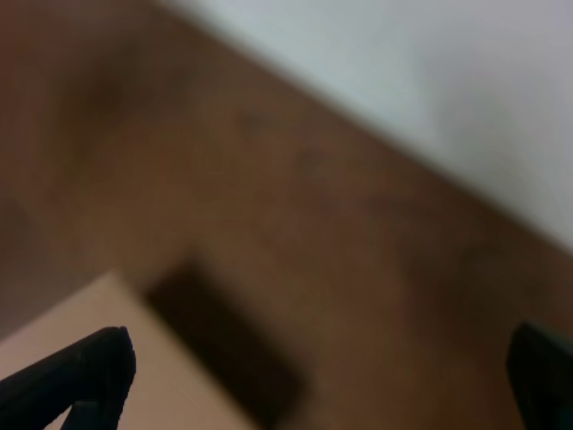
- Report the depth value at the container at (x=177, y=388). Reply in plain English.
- I'd say 29.6 centimetres.
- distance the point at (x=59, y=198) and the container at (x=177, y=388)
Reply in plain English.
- About 27.2 centimetres, straight-line.
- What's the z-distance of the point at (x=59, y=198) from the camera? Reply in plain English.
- The depth is 44.8 centimetres.
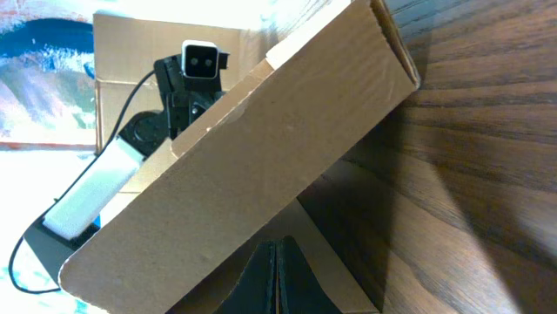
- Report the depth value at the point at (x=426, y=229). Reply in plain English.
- I'd say 9.7 centimetres.
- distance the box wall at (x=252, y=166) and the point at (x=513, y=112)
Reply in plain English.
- About 7.1 centimetres, straight-line.
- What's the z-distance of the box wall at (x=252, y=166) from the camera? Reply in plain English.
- The depth is 9.2 centimetres.
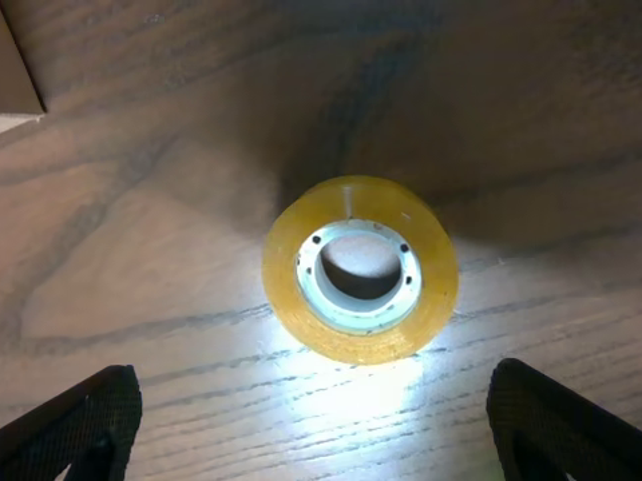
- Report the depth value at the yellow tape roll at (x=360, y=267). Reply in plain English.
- I'd say 14.1 centimetres.
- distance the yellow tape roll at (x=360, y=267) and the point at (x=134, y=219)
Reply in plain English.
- About 8.0 centimetres, straight-line.
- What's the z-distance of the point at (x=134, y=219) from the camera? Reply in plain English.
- The depth is 15.0 centimetres.
